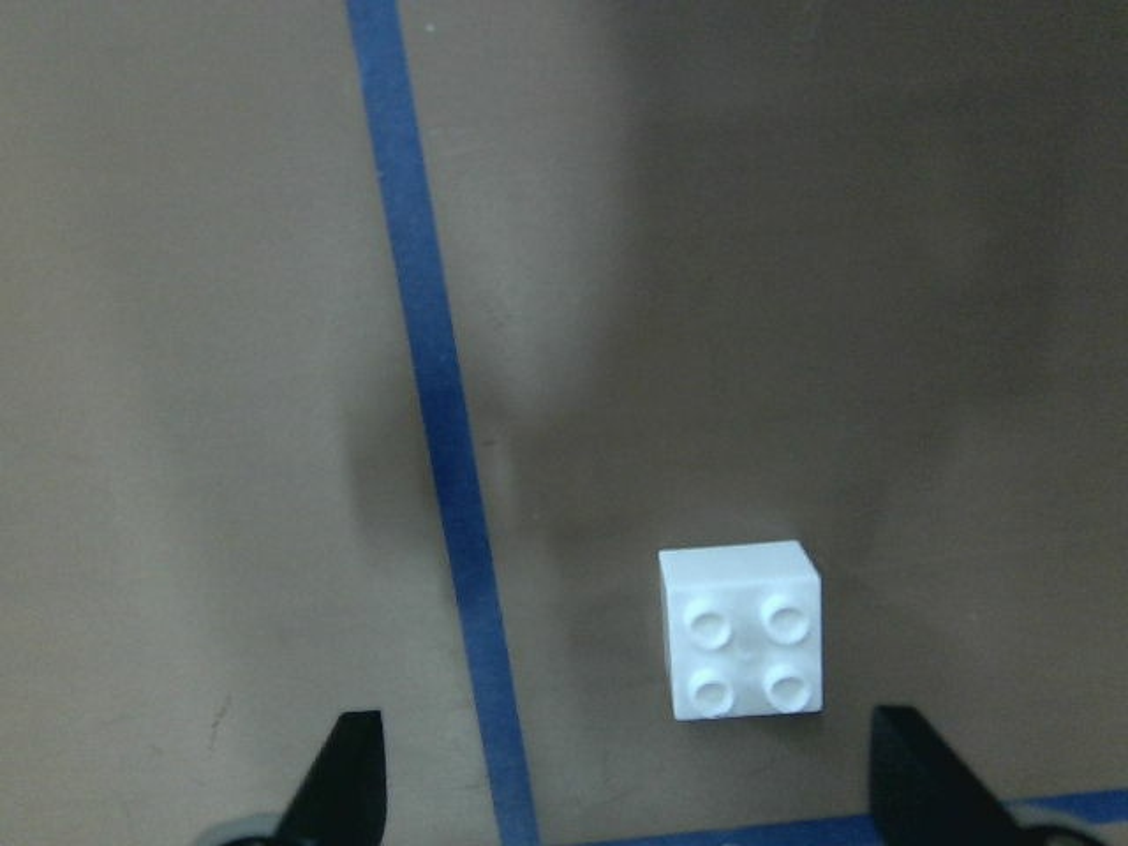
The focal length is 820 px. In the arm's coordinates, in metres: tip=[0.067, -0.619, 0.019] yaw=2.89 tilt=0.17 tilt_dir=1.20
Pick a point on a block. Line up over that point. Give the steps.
Block: pixel (741, 628)
Spot straight below the gripper: (625, 646)
Offset right in the image ≈ 0.023 m
Offset up in the image ≈ 0.014 m
Image right, in the arm's axes = (cos(yaw), sin(yaw)) = (cos(2.89), sin(2.89)) = (-0.969, 0.249)
Image up, in the arm's axes = (-sin(yaw), cos(yaw)) = (-0.249, -0.969)
Move = offset right × image right + offset up × image up = 0.023 × (-0.969, 0.249) + 0.014 × (-0.249, -0.969) = (-0.026, -0.008) m
New position = tip + move = (0.067, -0.619) + (-0.026, -0.008) = (0.041, -0.627) m
Length of the move = √((-0.026)² + (-0.008)²) = 0.027 m
Already lined up (within 0.02 m)? 0.027 ≥ 0.02, so no
